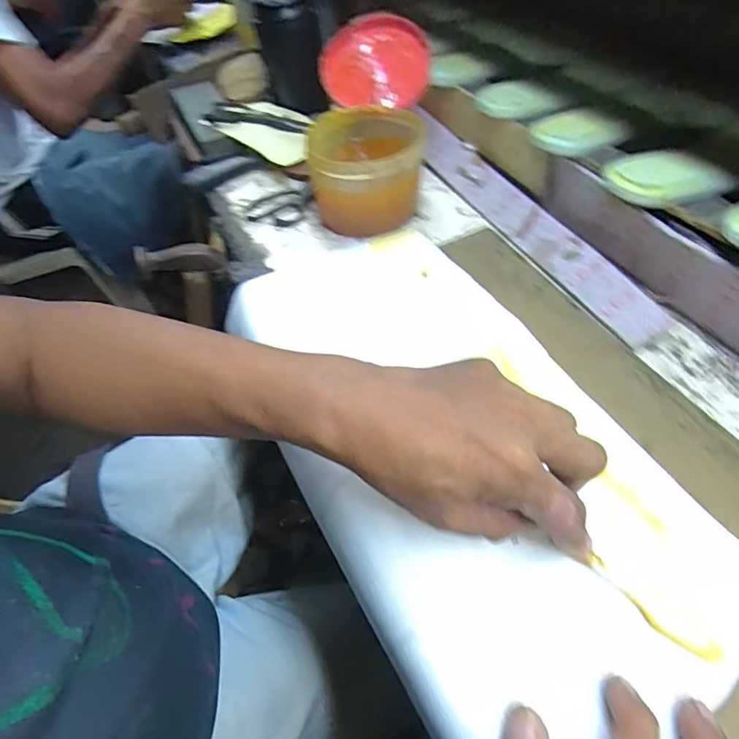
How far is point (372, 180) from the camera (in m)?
0.432
